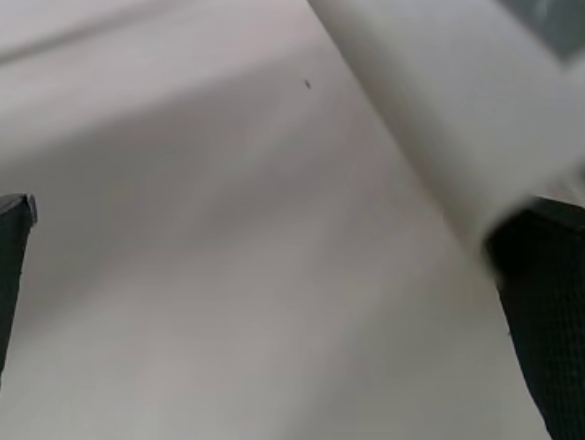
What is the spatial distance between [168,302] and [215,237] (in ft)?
0.094

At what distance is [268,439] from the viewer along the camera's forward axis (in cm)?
16.3

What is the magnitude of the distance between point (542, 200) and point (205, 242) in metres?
0.134

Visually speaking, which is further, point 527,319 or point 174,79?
point 174,79

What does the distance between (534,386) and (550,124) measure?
1.35 inches

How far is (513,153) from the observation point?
82 millimetres

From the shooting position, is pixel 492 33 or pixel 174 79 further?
pixel 174 79

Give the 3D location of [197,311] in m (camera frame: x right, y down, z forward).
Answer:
(-0.028, 0.027, 0.188)

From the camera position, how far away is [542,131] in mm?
82

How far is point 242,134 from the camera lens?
246mm

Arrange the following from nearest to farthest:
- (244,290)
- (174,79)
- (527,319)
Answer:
(527,319), (244,290), (174,79)

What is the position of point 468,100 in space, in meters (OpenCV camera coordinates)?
(0.024, -0.016, 0.087)

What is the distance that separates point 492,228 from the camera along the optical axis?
8.7 cm

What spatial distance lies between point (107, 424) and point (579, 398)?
11.9 centimetres

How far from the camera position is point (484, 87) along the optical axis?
0.088m

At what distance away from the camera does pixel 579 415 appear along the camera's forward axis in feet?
0.259

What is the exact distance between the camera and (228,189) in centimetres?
22.4

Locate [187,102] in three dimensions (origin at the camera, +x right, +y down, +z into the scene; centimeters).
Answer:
(-4.4, -4.9, 26.0)

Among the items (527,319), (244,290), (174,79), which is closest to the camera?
(527,319)

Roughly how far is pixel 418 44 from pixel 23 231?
0.066m

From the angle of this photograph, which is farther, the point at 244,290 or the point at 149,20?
the point at 149,20

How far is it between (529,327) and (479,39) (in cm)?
4.1

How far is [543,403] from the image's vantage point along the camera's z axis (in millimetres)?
86
